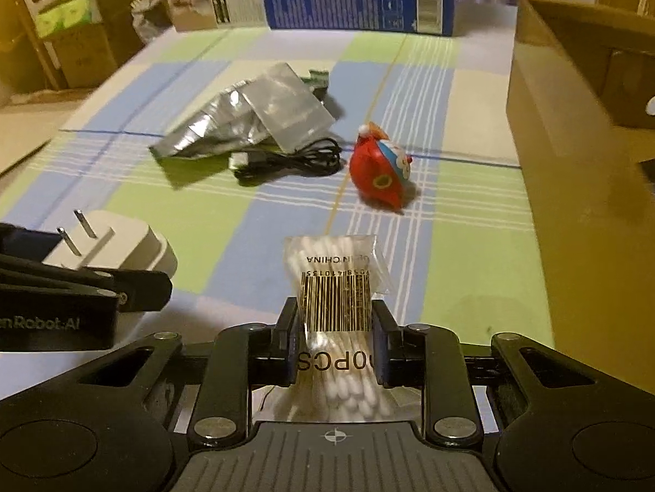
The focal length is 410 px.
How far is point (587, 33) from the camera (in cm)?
30.0
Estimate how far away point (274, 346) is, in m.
0.095
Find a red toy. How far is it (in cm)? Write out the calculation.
Position in the image: (379, 169)
Endpoints: (371, 198), (389, 139)
Span in pixels = √((389 − 371)² + (198 − 139)²) = 62 px
Actual span ≈ 4.6 cm
Distance from the camera = focal length × actual span / span in pixels = 410 × 4.6 / 62 = 30.4 cm
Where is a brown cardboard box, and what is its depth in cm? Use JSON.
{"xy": [629, 307], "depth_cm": 12.8}
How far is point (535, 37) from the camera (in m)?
0.258
